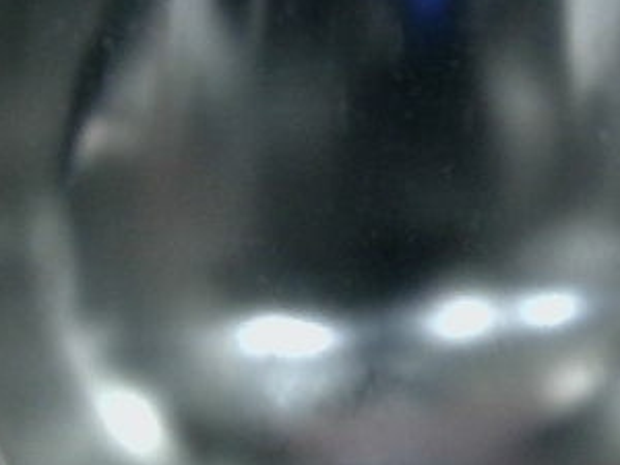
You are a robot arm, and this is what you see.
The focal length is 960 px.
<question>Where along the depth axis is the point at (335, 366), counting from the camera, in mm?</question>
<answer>It's roughly 80 mm from the lens.</answer>
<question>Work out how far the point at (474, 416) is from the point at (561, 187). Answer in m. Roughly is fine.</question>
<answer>Somewhere around 0.02 m.</answer>
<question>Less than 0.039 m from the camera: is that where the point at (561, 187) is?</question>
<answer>No</answer>
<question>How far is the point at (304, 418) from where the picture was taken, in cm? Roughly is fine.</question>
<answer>Roughly 8 cm.</answer>
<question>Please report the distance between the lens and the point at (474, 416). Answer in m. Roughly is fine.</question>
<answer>Somewhere near 0.08 m.</answer>
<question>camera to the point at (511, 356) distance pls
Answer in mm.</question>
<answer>Looks like 84 mm.</answer>
